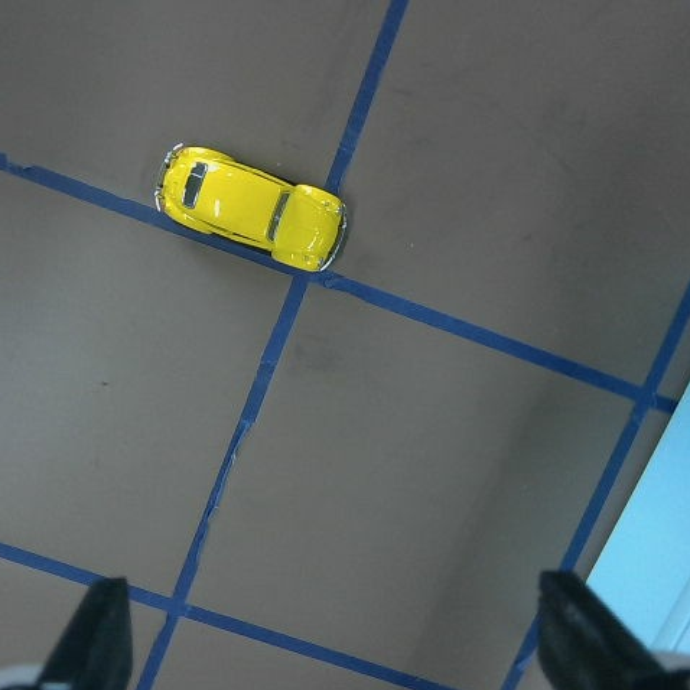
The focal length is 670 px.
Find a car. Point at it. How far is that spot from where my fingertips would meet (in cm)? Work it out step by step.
Where the fingertips would meet: at (329, 588), depth: about 16.0 cm
Car: at (211, 194), depth: about 37.4 cm
Forward = object depth - fingertip depth = 37.4 - 16.0 = 21.4 cm
Right of the fingertips: about -5.0 cm
Down from the fingertips: about -14.2 cm
Distance = sqrt(forward^2 + right^2 + down^2) = sqrt(21.4^2 + (-5.0)^2 + (-14.2)^2) = 26.2 cm
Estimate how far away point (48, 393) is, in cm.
42.6
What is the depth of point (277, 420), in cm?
43.3
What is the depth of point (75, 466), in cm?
43.5
